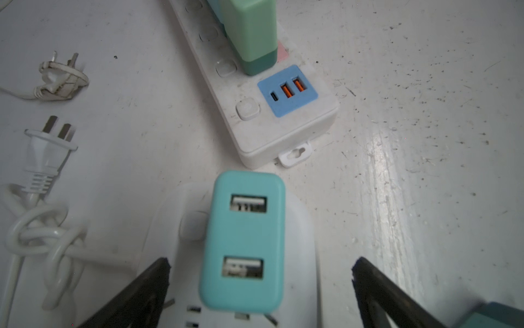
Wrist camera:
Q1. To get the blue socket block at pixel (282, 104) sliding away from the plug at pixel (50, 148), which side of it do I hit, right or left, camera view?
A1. left

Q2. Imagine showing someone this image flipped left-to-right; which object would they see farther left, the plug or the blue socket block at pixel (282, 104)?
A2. the blue socket block

